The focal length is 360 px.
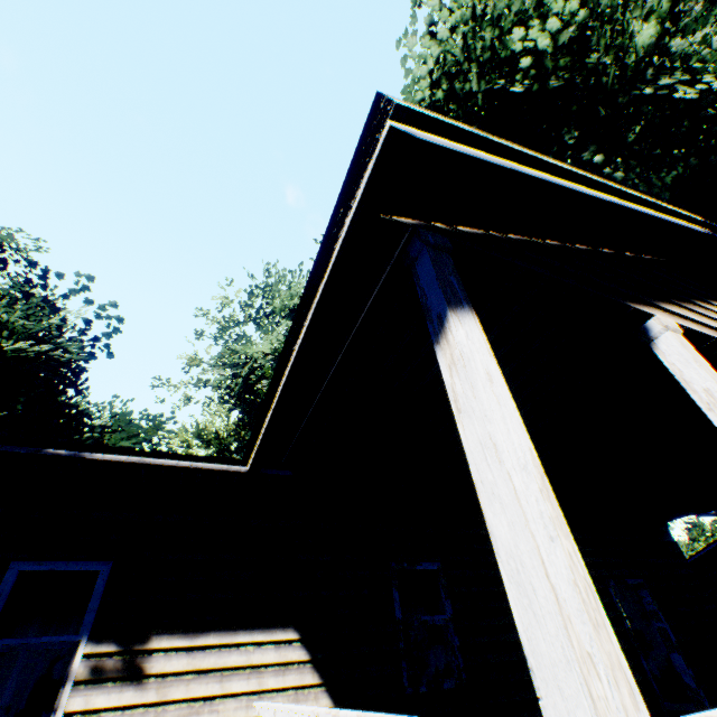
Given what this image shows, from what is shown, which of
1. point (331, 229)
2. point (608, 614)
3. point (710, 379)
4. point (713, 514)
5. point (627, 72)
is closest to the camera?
point (331, 229)

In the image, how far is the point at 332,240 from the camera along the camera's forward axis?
7.86 ft

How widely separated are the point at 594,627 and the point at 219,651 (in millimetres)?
5033

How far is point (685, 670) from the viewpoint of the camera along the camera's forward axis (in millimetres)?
6844

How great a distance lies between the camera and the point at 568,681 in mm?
992

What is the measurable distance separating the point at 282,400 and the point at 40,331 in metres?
34.8

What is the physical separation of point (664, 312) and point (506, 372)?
158cm

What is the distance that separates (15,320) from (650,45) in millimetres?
33809

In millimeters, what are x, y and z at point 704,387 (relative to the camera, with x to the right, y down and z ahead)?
(2757, 228, 2859)

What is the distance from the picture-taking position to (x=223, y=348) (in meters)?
18.8

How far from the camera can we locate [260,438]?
4156 mm

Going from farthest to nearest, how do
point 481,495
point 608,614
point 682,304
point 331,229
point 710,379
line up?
point 608,614 → point 682,304 → point 710,379 → point 331,229 → point 481,495

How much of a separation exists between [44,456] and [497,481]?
492 cm

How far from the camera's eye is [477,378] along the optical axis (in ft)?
5.37

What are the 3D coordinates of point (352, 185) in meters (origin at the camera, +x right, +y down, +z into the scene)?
(-0.04, -1.03, 2.14)

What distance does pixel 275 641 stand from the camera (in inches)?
186

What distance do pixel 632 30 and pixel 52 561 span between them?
11.5 meters

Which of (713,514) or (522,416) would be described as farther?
(713,514)

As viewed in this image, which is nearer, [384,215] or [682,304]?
[384,215]

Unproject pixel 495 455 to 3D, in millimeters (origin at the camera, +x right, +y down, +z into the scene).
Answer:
(538, 380, 1406)

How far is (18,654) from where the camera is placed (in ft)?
33.6

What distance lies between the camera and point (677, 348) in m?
3.08

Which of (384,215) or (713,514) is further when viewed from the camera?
(713,514)
